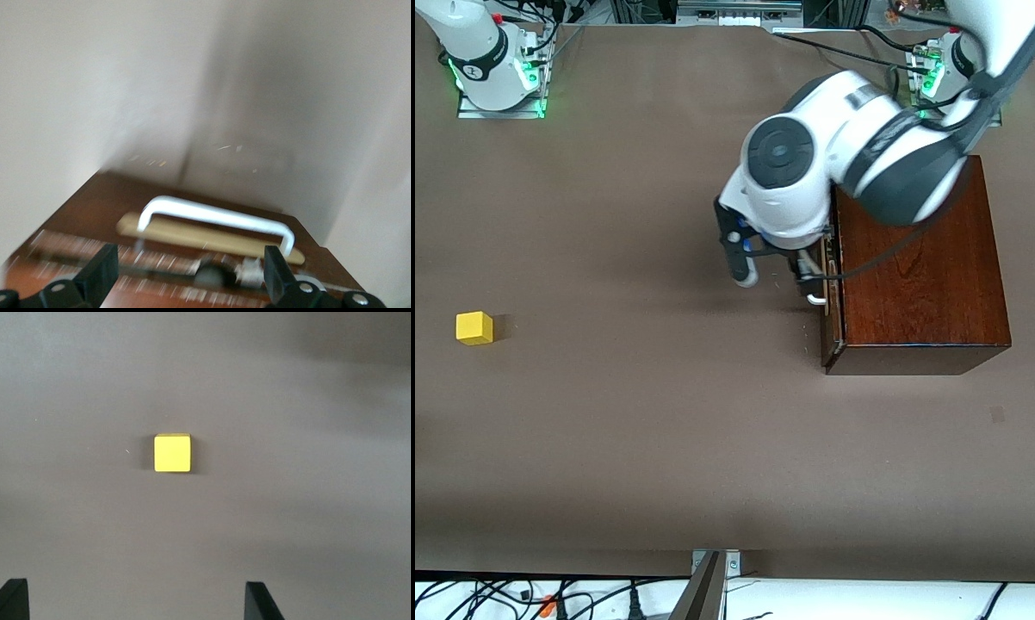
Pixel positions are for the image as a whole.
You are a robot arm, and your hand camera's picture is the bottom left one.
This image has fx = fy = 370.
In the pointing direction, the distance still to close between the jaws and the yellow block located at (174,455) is 35.7 centimetres.
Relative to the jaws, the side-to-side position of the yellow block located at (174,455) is 2.7 centimetres right.
